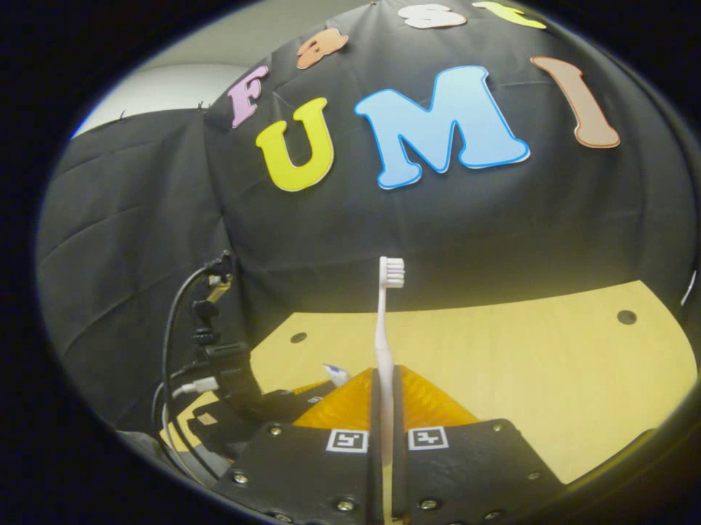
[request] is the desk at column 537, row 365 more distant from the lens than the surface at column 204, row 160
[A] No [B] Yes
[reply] [A]
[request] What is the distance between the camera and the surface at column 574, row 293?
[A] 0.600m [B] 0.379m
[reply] [B]
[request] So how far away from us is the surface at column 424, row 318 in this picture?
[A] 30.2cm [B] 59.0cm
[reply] [B]
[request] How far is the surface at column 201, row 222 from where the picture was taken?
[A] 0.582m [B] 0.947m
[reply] [B]
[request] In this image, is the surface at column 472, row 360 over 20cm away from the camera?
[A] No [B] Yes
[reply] [B]
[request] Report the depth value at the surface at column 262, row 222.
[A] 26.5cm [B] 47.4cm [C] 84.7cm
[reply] [C]
